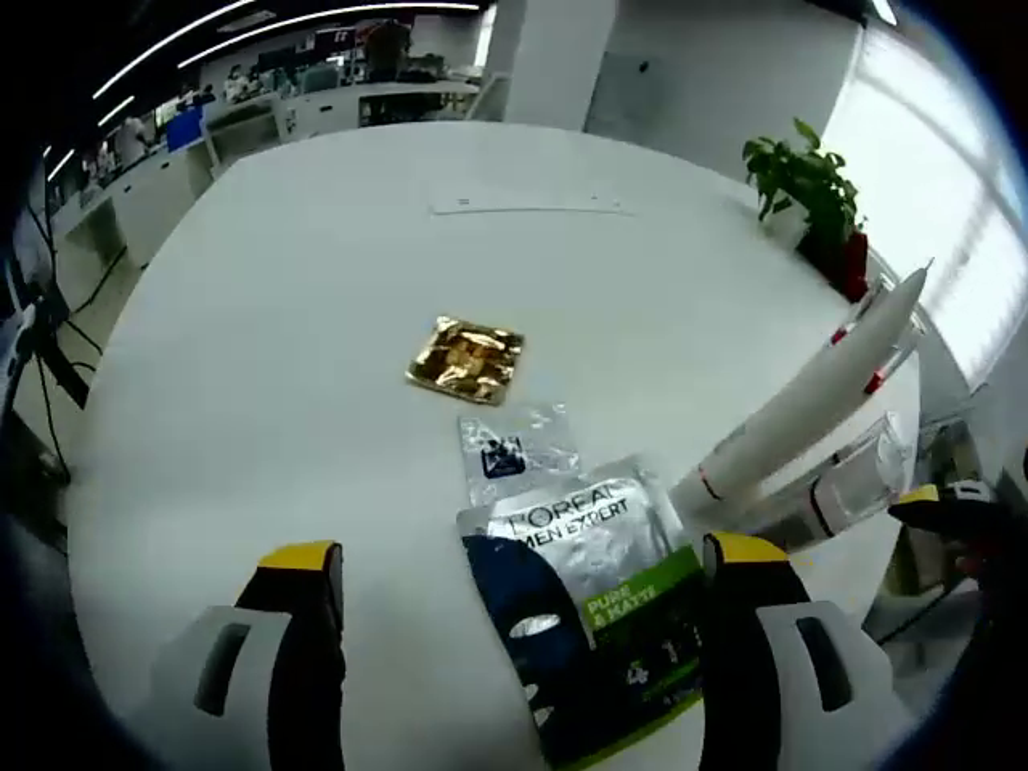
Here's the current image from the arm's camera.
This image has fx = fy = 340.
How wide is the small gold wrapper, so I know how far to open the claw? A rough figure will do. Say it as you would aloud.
sixty millimetres
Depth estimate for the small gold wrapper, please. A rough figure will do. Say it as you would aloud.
two hundred twenty millimetres
